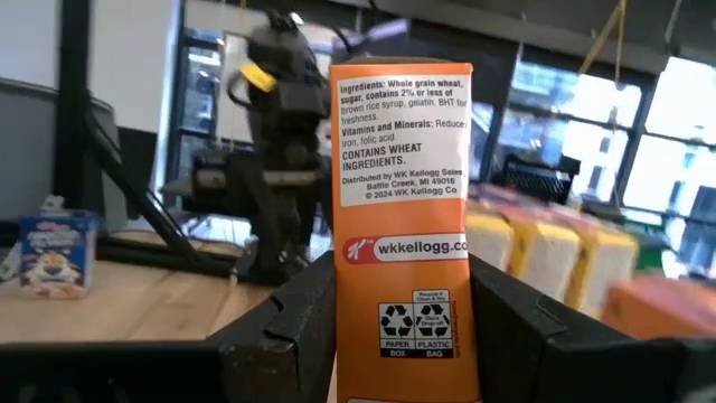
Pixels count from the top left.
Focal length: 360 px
1. What's the camera-distance offset of point [279, 254] beyond point [235, 352] (cm)? Digits only.
65.8
2. I'd like to know the distance between point [279, 254] and point [180, 28]. Use cm. Digits only.
349.2
3. For this image, determine the depth of point [341, 383]. Use cm. Digits only.
8.6
4. Which sits closer to the camera, point [180, 28] or point [427, 113], in this frame?
point [427, 113]
5. Where along the depth axis is point [355, 16], counting from the camera (cm)? Digits only.
329.3
6. Point [531, 227] — depth (cm)? Digits only.
24.5
